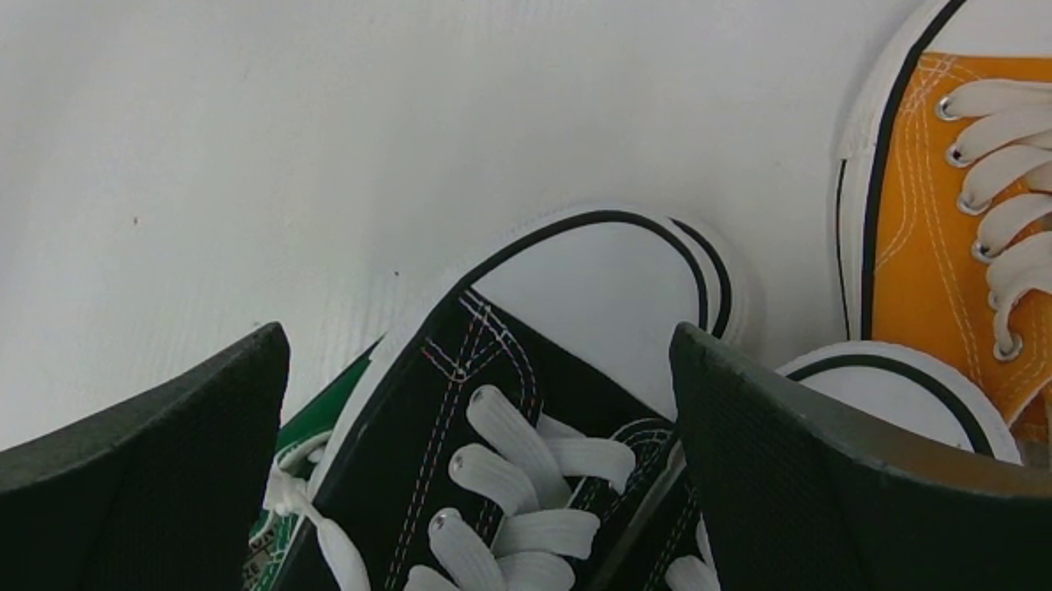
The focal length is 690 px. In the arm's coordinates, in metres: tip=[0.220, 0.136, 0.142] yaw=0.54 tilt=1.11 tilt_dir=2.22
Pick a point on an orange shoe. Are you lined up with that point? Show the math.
Orange shoe: pixel (943, 189)
Where the gripper would land if lowered straight down: (506, 353)
Offset right in the image ≈ 0.137 m
Offset up in the image ≈ 0.054 m
Image right, in the arm's axes = (cos(yaw), sin(yaw)) = (cos(0.54), sin(0.54)) = (0.858, 0.514)
Image up, in the arm's axes = (-sin(yaw), cos(yaw)) = (-0.514, 0.858)
Move = offset right · image right + offset up · image up = 0.137 · (0.858, 0.514) + 0.054 · (-0.514, 0.858) = (0.090, 0.117) m
Goal = tip + move = (0.220, 0.136) + (0.090, 0.117) = (0.310, 0.253) m
Distance to move = √(0.090² + 0.117²) = 0.148 m
Lined up (within 0.02 m)? 0.148 ≥ 0.02, so no
